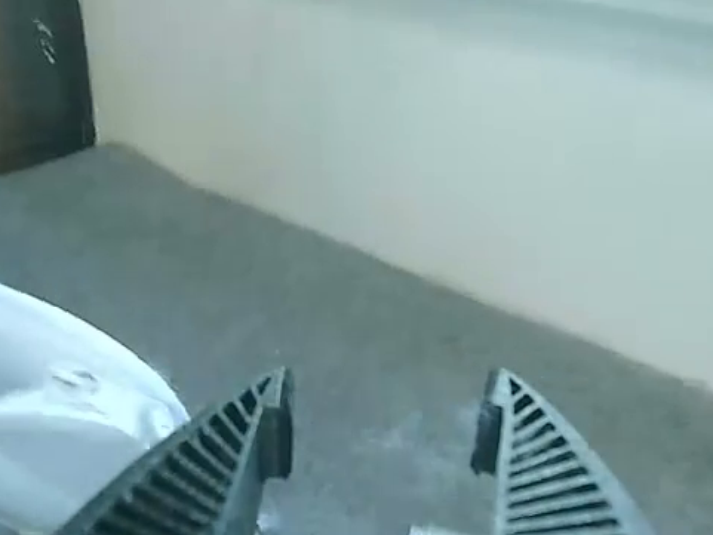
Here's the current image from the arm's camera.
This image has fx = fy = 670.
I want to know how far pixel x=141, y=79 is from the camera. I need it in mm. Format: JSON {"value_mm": 664}
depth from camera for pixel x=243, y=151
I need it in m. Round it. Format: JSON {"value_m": 0.62}
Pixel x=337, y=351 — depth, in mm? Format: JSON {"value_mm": 449}
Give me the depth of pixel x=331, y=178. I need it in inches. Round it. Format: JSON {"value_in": 22}
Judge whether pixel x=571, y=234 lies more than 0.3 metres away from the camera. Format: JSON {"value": true}
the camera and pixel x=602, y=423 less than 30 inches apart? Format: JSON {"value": true}
